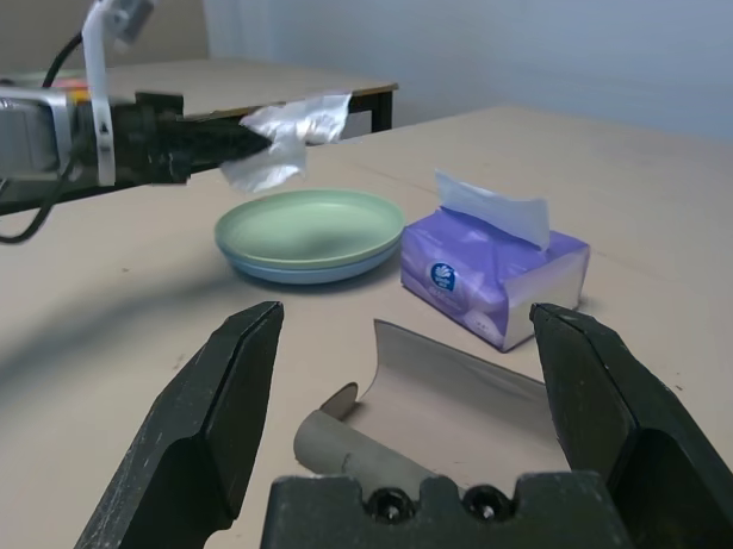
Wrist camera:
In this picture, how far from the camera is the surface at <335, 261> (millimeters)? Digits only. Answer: 394
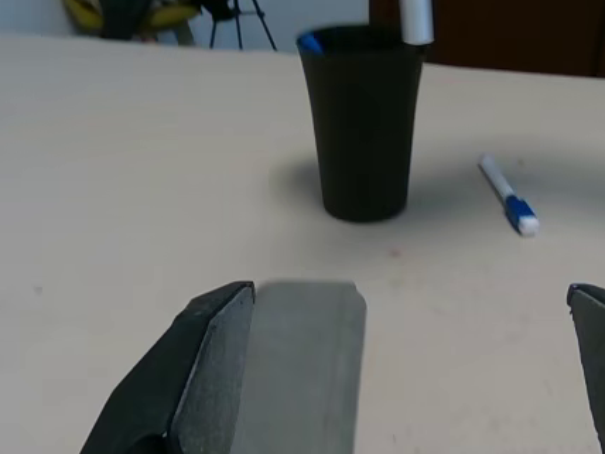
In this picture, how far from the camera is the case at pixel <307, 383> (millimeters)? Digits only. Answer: 223
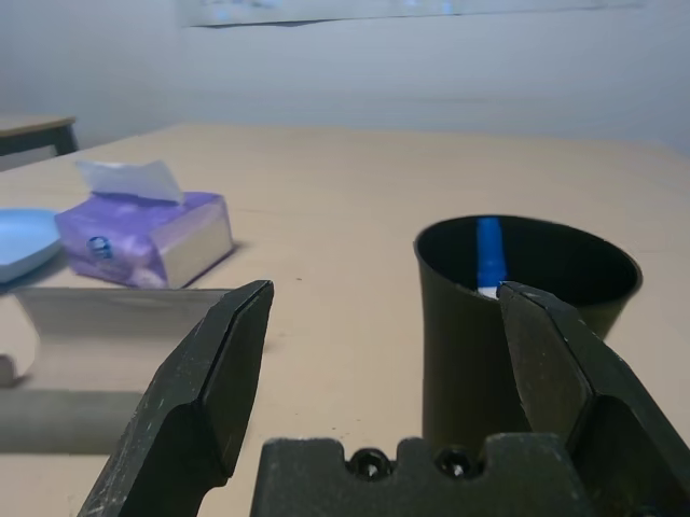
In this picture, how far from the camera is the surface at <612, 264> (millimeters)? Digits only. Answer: 169
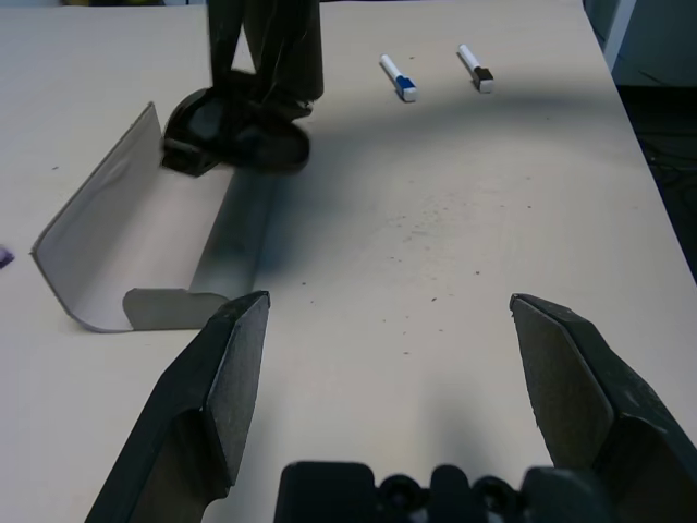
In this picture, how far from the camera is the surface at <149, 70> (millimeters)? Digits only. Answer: 496
